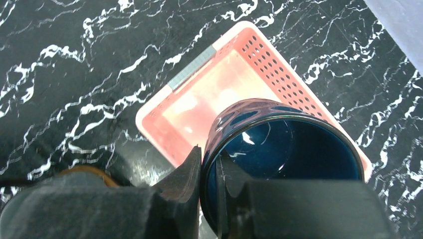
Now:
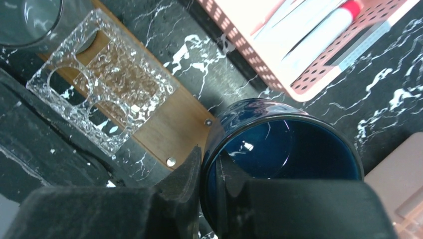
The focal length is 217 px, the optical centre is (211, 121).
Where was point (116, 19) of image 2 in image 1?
hidden
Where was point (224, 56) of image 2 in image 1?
hidden
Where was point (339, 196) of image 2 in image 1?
on the gripper
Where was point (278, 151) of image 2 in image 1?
moved
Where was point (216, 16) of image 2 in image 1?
hidden
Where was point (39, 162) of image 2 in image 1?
out of view
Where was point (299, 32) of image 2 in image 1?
hidden
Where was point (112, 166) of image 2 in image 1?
out of view
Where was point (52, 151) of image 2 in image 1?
out of view
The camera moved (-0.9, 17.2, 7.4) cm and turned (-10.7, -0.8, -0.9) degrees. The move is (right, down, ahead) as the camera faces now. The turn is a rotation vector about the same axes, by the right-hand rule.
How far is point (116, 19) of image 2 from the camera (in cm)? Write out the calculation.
Match in image 1: hidden, so can't triangulate
Depth ~ 26.7 cm
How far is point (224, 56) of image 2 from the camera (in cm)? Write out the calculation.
Match in image 1: hidden, so can't triangulate
Depth ~ 31.7 cm
